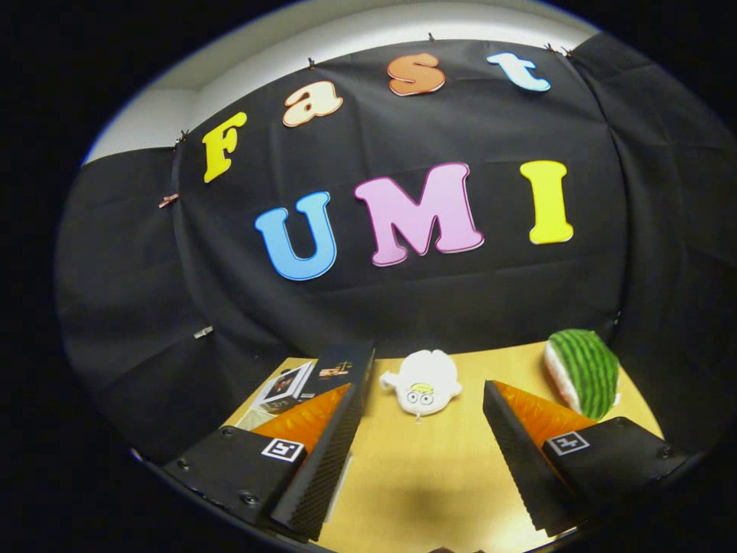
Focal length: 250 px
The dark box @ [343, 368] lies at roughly 63 centimeters from the camera.
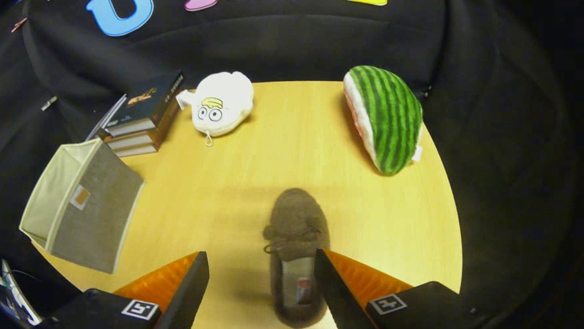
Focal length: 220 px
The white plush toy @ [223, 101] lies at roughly 46 centimeters from the camera.
